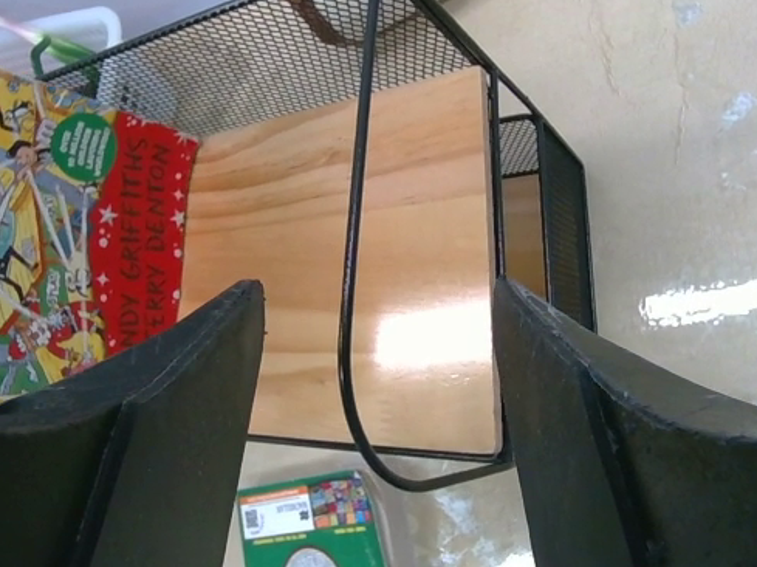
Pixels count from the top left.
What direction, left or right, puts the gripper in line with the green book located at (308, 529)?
Left
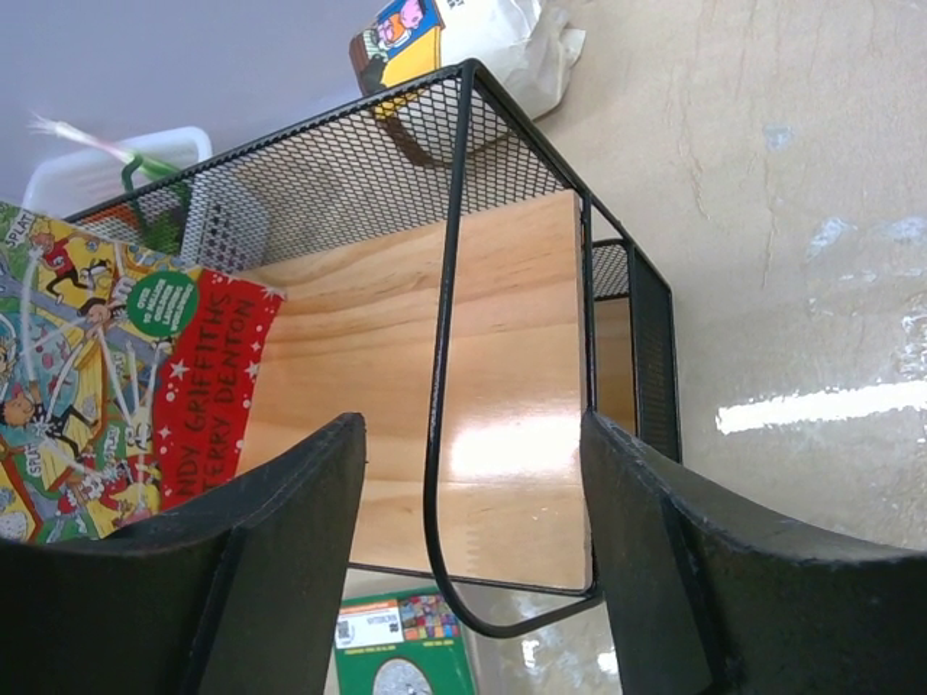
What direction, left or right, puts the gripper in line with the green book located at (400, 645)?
Left
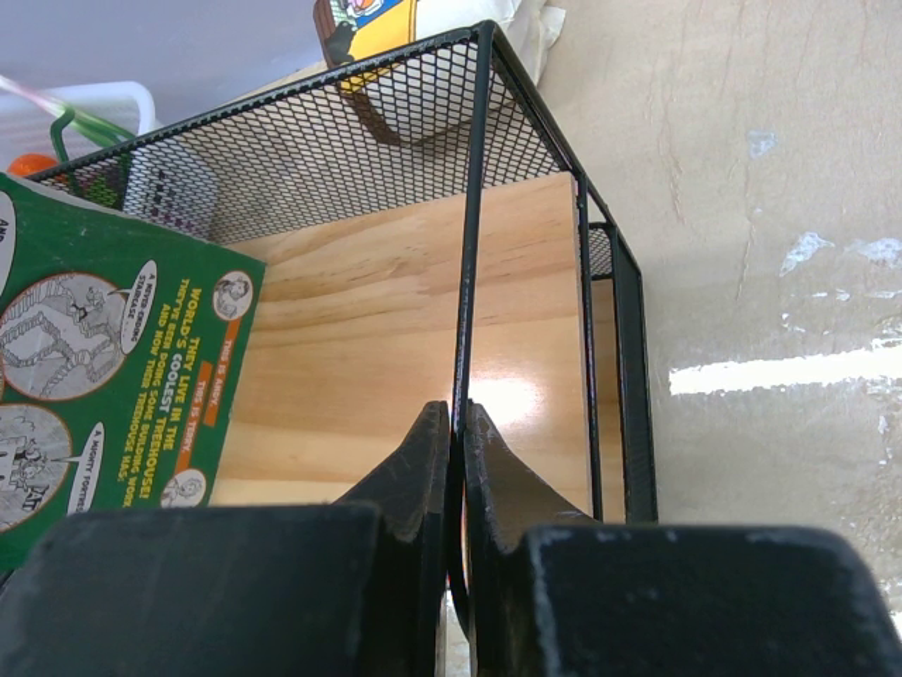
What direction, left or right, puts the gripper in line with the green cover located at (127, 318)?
Left
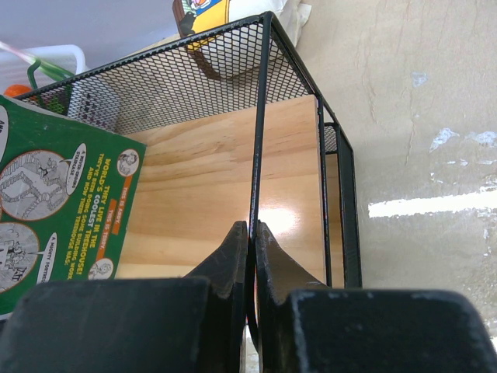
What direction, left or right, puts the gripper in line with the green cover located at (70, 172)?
Left
